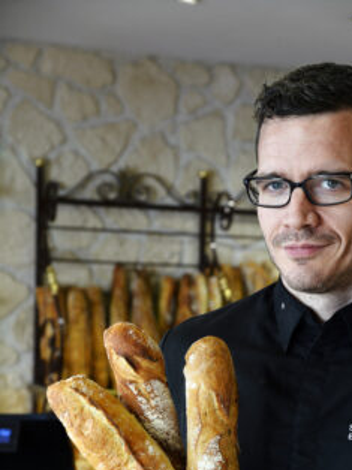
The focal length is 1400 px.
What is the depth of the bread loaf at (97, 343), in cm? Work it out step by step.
Endpoints: (95, 287), (103, 386)
Real span ≈ 28.9 cm
Apparent span = √((103 - 95)² + (386 - 287)²) = 99 px
Depth = focal length × real span / apparent span = 1400 × 28.9 / 99 = 408.7 cm
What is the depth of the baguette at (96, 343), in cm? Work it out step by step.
Endpoints: (95, 286), (102, 386)
Real span ≈ 29.0 cm
Apparent span = √((102 - 95)² + (386 - 286)²) = 100 px
Depth = focal length × real span / apparent span = 1400 × 29.0 / 100 = 406.0 cm
